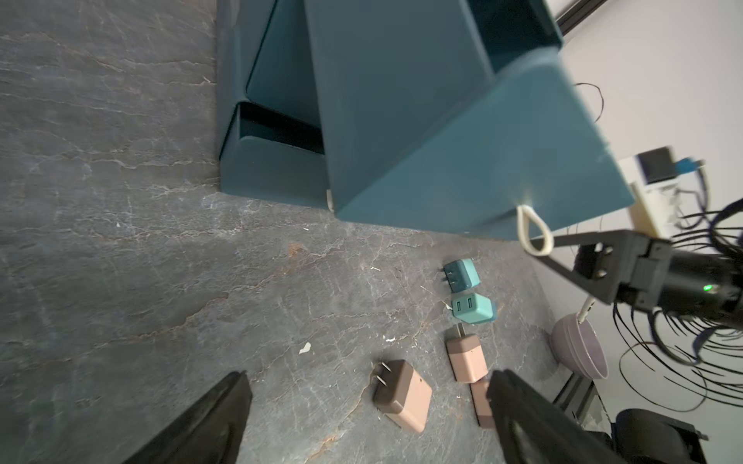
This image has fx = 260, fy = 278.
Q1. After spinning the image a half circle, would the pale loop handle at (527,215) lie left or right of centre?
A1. left

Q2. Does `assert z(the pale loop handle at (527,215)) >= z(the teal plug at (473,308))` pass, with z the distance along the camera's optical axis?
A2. no

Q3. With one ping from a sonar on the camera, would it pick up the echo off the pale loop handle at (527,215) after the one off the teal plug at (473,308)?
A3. no

